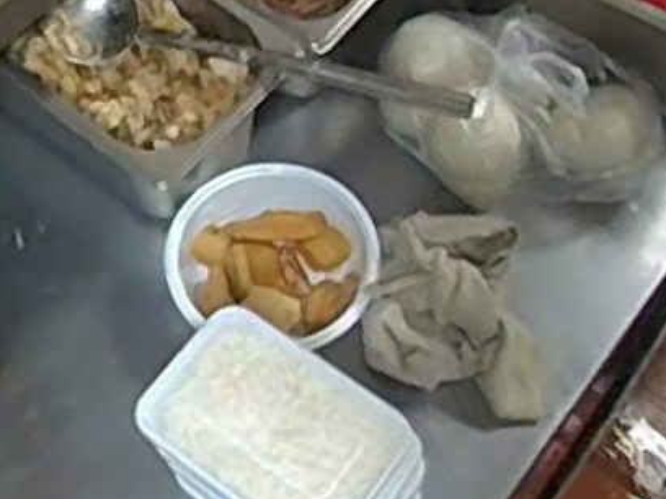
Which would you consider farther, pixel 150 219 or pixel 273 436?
pixel 150 219

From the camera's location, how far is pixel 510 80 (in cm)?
92.0

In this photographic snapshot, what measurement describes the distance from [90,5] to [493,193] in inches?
14.62

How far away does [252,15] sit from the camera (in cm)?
88.9

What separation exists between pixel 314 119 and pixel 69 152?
23.0 cm

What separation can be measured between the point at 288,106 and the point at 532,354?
0.337 metres

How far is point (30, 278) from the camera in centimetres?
95.6

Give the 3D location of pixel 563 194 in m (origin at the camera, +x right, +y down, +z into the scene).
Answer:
(0.197, -0.047, 0.941)

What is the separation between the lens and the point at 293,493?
0.723 metres

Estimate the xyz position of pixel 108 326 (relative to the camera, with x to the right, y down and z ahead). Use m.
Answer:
(-0.193, 0.067, 0.937)

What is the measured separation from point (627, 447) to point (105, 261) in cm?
106.2

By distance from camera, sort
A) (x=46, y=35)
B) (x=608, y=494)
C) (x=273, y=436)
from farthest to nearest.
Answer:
(x=608, y=494), (x=46, y=35), (x=273, y=436)

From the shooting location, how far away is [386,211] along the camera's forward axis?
104.0 centimetres

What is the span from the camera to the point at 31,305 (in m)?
0.951

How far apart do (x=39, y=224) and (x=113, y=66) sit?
0.527 ft

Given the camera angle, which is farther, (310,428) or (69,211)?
(69,211)

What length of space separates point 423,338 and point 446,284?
0.058 meters

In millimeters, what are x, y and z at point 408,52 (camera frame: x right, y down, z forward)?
(65, -170, 945)

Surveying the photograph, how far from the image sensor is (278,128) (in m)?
1.058

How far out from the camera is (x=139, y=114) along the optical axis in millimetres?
899

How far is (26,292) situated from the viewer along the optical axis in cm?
95.4

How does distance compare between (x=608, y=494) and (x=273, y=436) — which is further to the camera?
(x=608, y=494)

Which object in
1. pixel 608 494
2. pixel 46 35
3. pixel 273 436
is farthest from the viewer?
pixel 608 494
